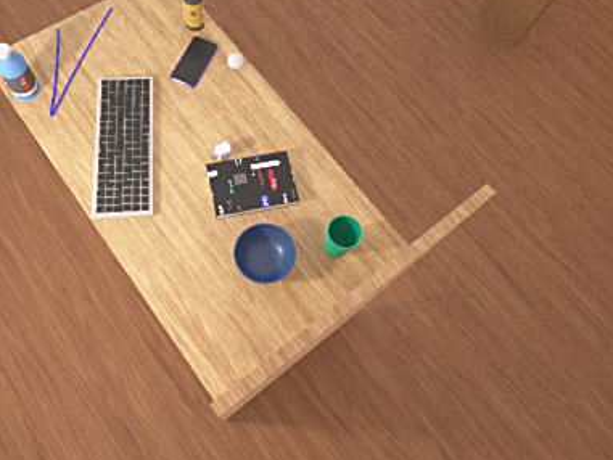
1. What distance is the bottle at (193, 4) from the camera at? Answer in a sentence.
The bottle at (193, 4) sits about 4.2 feet away.
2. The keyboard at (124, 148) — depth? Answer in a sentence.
It's roughly 4.0 feet from the lens.
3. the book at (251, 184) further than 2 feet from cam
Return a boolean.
True
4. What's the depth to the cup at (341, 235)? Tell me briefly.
4.0 feet, roughly.
